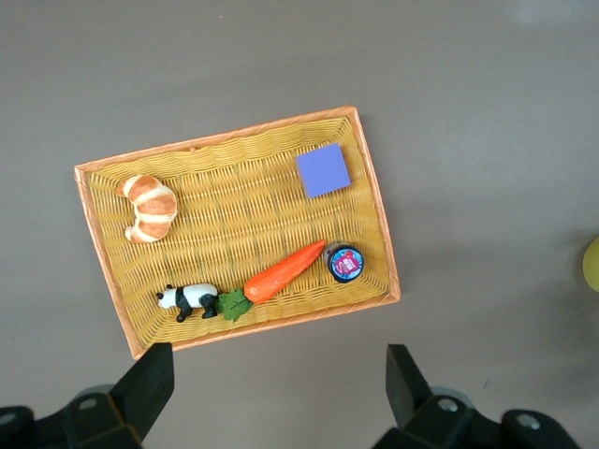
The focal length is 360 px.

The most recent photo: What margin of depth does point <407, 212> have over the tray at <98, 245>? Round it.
3 in.

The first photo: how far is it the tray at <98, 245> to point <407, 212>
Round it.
18 in.

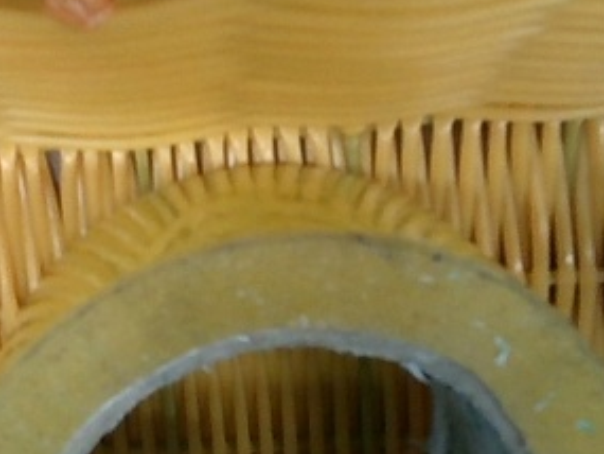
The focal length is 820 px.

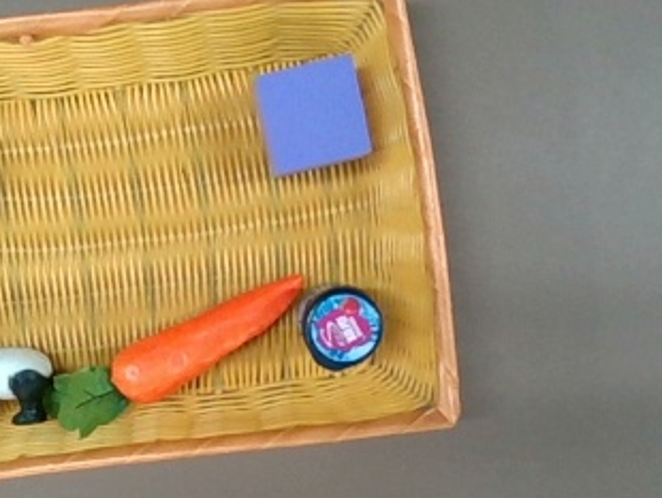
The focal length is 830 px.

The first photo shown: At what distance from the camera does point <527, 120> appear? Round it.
22 in.

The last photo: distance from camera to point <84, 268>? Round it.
22 in.

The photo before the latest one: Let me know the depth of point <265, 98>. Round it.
6 in.

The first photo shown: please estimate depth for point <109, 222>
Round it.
20 in.

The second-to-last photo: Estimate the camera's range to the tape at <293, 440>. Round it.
7 in.

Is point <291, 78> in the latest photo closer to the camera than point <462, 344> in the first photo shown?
Yes.

